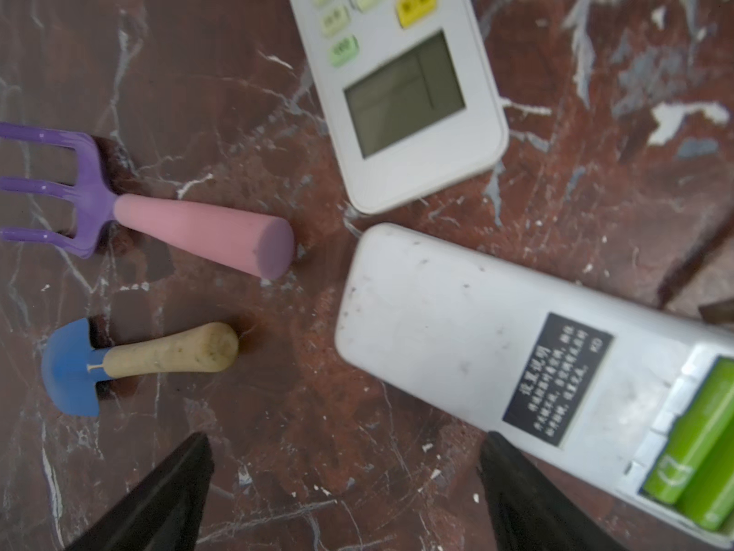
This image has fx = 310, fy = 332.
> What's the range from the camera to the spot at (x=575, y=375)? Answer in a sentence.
The camera sees the spot at (x=575, y=375) at a depth of 97 millimetres.
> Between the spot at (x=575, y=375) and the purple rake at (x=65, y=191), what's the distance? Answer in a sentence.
A straight line from the spot at (x=575, y=375) to the purple rake at (x=65, y=191) would be 283 millimetres long.
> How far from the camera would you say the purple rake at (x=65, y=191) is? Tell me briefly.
The purple rake at (x=65, y=191) sits 185 millimetres from the camera.
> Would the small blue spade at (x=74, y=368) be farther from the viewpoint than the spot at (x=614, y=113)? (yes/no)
Yes.
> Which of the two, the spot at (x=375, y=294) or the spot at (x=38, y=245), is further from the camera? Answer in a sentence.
In this photo, of the spot at (x=375, y=294) and the spot at (x=38, y=245), the more distant one is the spot at (x=38, y=245).
